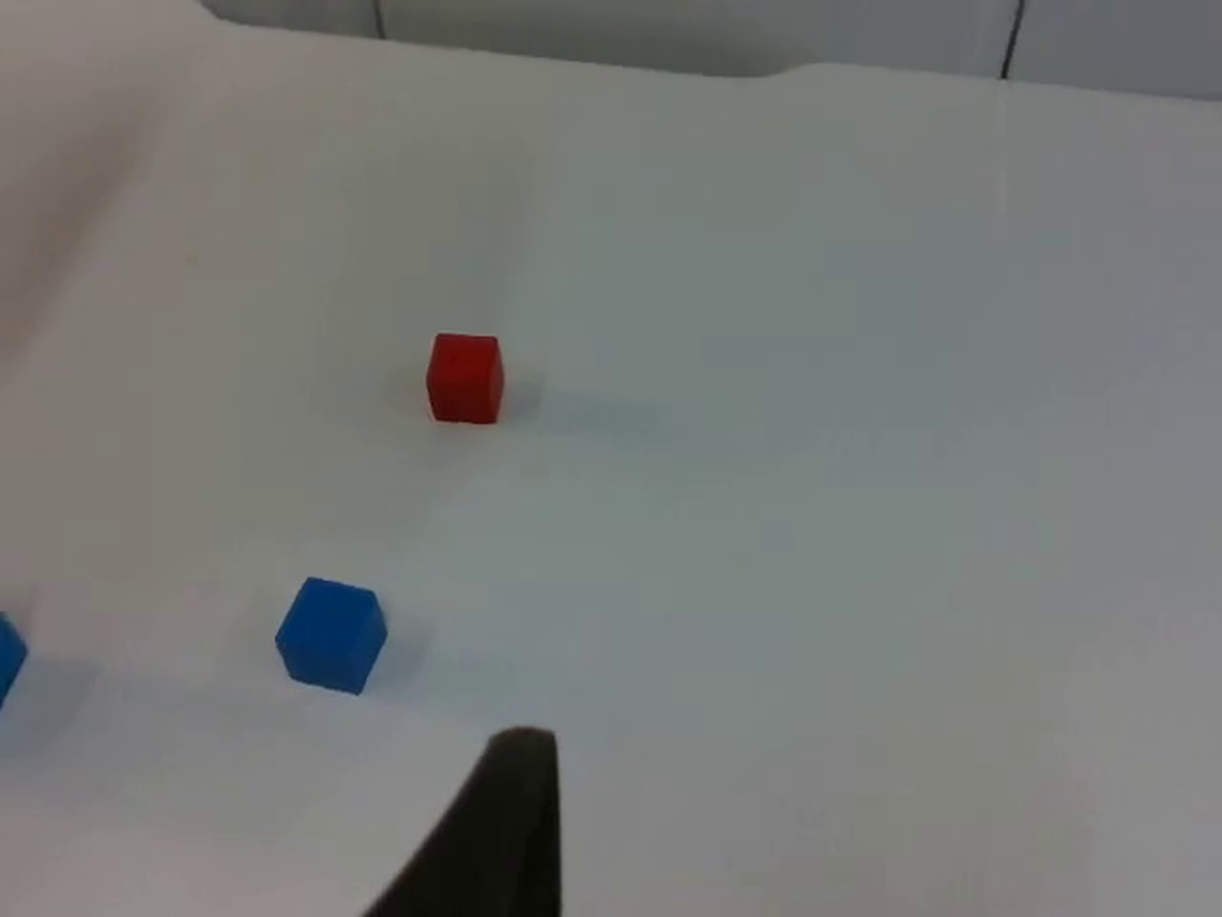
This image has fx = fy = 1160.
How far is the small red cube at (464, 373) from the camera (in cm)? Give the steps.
True span ≈ 3.9 cm
Opposite edges: (464, 335), (464, 421)
Span in pixels = 421 - 335 = 86 px
Depth = focal length * true span / span in pixels = 1160 * 3.9 / 86 = 52.6 cm
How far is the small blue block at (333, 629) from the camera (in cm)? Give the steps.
True span ≈ 4.0 cm
Opposite edges: (315, 685), (348, 586)
Span in pixels = sqrt((348 - 315)^2 + (685 - 586)^2) = 104 px
Depth = focal length * true span / span in pixels = 1160 * 4.0 / 104 = 44.6 cm
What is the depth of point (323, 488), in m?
0.512
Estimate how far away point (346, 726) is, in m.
0.437
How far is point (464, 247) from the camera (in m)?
0.620
